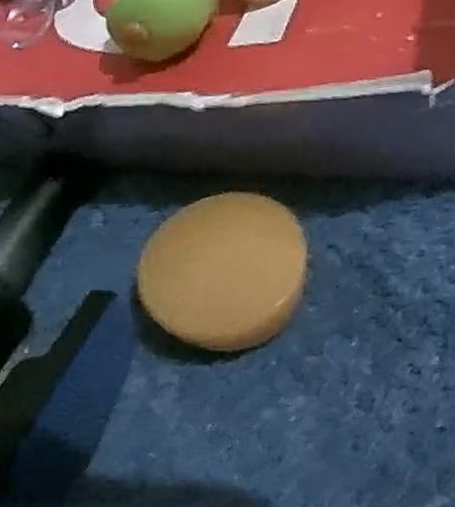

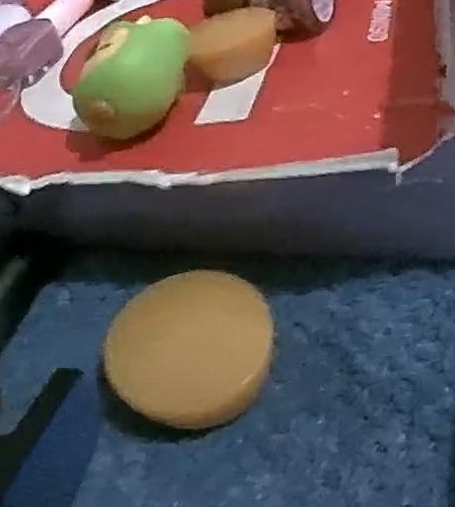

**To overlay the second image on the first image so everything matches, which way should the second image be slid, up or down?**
up

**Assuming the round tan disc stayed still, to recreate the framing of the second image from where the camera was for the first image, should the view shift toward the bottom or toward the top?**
toward the top

